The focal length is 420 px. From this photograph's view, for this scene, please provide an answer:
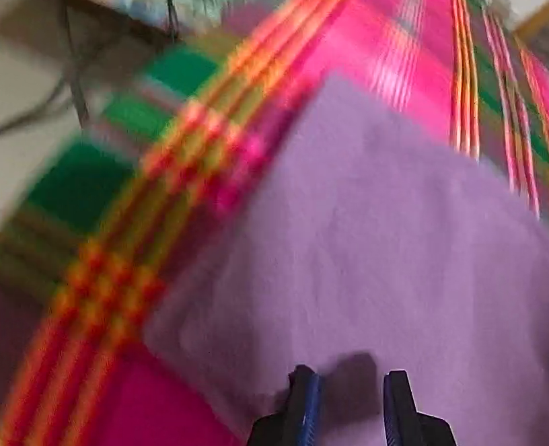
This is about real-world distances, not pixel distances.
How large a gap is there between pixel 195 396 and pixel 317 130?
0.340 feet

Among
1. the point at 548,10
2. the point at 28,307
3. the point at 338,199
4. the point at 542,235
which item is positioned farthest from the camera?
the point at 548,10

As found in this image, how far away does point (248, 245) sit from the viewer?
0.415ft

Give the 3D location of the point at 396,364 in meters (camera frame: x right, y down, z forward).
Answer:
(0.042, 0.050, 0.136)

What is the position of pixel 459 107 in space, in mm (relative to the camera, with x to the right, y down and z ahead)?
(140, -95, 294)

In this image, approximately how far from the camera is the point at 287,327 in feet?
0.40

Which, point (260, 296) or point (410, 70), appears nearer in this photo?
point (260, 296)

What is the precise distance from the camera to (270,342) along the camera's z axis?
0.384 ft

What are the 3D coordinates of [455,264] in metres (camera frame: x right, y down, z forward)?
(0.078, 0.017, 0.166)

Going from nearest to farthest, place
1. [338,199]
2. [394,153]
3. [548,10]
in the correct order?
1. [338,199]
2. [394,153]
3. [548,10]

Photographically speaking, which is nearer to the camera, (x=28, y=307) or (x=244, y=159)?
(x=28, y=307)

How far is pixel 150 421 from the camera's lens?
4.45 inches

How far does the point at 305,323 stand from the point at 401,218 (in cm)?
6.2

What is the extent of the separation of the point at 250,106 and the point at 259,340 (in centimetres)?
11.5

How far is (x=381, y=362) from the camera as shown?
0.13m

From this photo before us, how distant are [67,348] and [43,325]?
11 millimetres

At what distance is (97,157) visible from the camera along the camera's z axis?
0.15 m

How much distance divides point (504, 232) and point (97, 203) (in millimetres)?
191

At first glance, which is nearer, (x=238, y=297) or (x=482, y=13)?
(x=238, y=297)

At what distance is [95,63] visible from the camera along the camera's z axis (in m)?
0.99

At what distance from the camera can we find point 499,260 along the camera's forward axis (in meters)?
0.19

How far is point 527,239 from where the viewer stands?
202mm

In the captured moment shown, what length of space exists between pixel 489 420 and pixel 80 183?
19.3 cm
